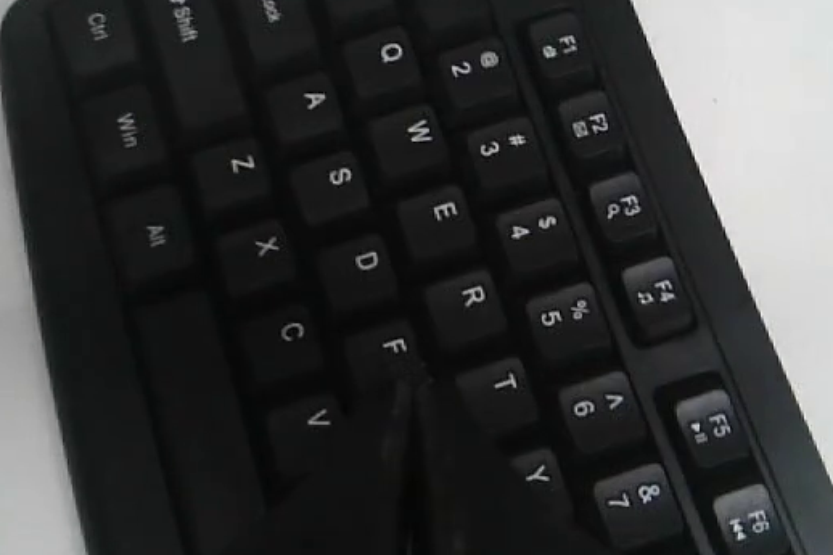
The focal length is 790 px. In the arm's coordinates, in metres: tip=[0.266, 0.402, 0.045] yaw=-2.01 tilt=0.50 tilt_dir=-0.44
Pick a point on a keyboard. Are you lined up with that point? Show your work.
Keyboard: pixel (330, 145)
Spot straight below the gripper: (405, 455)
Error right in the picture ≈ -0.018 m
Error up in the picture ≈ 0.064 m
Picture right, in the arm's axes = (cos(yaw), sin(yaw)) = (cos(-2.01), sin(-2.01)) = (-0.425, -0.905)
Picture up, in the arm's axes = (-sin(yaw), cos(yaw)) = (0.905, -0.425)
Move = error right × picture right + error up × picture up = -0.018 × (-0.425, -0.905) + 0.064 × (0.905, -0.425) = (0.066, -0.011) m
Target = tip + move = (0.266, 0.402) + (0.066, -0.011) = (0.332, 0.391) m
Length of the move = √(0.066² + (-0.011)²) = 0.067 m
Lined up (within 0.02 m)? 0.067 ≥ 0.02, so no
